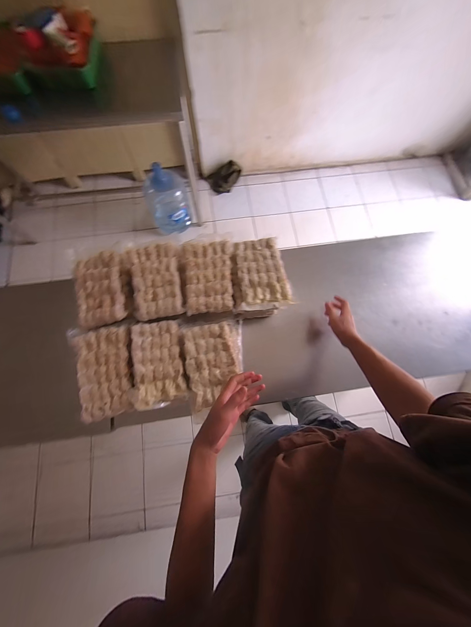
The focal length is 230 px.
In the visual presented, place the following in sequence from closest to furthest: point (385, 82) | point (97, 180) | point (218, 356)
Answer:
point (218, 356), point (385, 82), point (97, 180)

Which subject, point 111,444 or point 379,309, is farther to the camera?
point 111,444

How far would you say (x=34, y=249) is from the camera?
1.723 meters

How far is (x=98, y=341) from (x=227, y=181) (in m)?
1.688

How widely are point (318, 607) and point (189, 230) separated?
1.793m

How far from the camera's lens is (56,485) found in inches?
51.58

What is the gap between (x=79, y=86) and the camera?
105.7cm

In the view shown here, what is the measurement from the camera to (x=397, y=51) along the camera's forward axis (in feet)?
3.951

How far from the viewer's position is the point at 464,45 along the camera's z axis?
1144mm

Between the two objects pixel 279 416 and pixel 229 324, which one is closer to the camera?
pixel 229 324

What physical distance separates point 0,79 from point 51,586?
7.181 ft

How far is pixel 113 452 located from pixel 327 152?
99.98 inches

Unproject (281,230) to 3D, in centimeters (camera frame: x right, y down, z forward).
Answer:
(34.6, -62.5, 172.2)

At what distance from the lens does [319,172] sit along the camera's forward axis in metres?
1.874

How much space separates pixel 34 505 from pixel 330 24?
2.929 m

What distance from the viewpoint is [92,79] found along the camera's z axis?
1015 millimetres

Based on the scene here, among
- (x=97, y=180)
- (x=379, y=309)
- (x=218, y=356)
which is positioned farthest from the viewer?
(x=97, y=180)

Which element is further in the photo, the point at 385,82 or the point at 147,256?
the point at 385,82

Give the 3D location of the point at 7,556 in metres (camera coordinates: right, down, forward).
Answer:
(-1.147, 1.226, 1.156)

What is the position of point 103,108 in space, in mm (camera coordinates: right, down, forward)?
(-649, -1007, 1127)

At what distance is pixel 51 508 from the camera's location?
1265 mm

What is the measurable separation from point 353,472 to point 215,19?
1727 mm

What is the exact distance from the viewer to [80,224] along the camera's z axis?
181.7 cm
